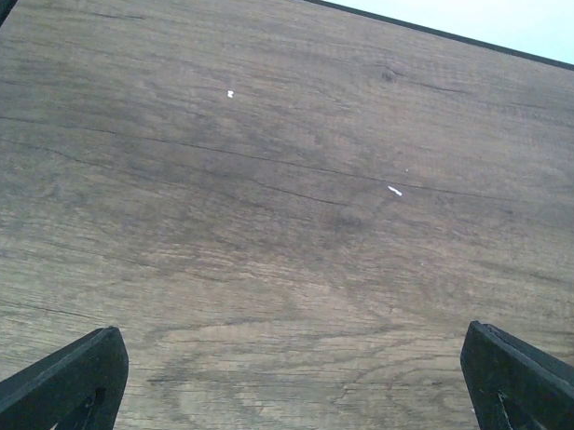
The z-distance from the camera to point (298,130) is 35.0 cm.
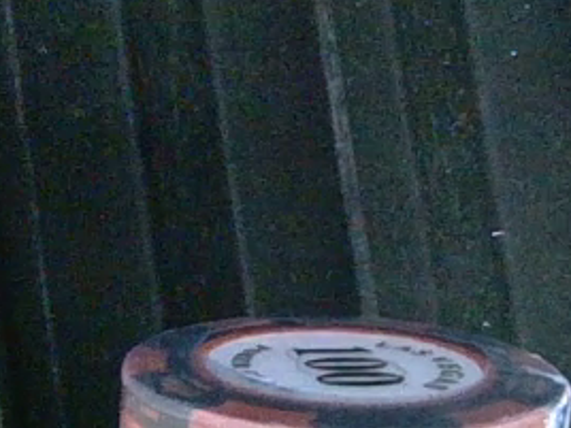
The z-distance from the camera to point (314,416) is 6.6 cm.
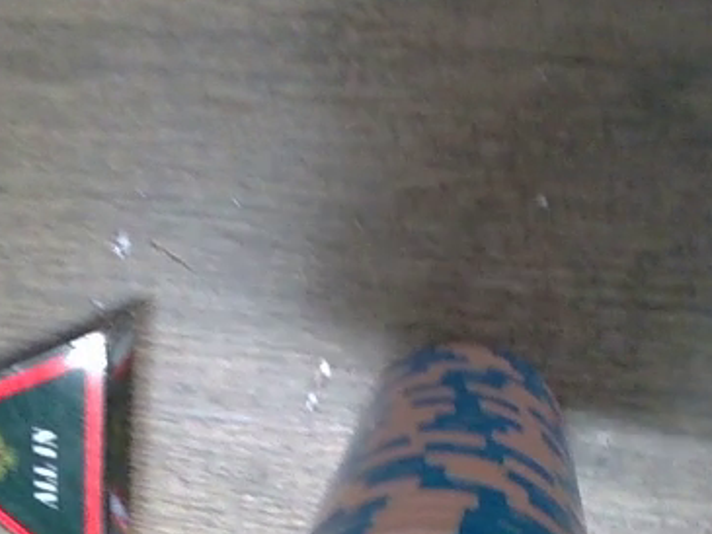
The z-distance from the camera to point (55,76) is 15.0 cm.
